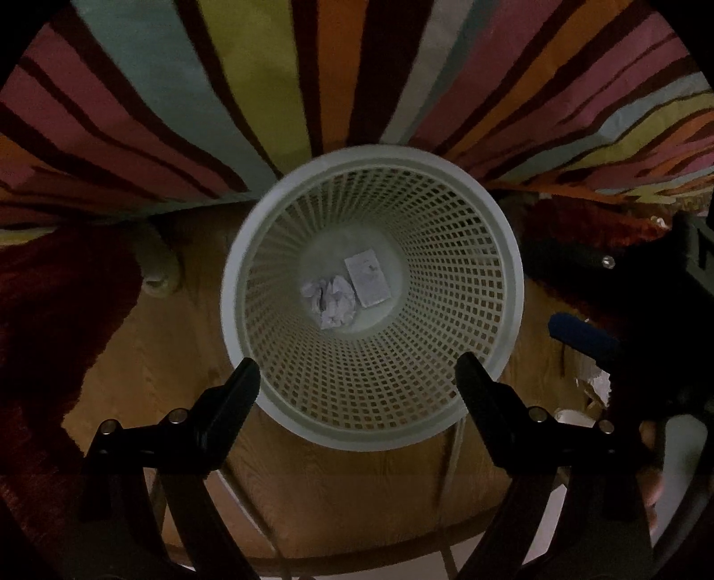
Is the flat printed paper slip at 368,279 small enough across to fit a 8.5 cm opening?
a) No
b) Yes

b

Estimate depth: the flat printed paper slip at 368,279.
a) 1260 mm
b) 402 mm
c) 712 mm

b

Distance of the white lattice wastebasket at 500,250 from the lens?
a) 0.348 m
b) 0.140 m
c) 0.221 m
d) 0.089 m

c

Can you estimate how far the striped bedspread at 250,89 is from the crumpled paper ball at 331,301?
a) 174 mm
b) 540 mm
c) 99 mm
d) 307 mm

d

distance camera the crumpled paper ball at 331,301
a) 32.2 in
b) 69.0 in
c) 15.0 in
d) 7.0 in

c

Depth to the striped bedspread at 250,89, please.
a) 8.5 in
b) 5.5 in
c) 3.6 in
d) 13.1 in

c

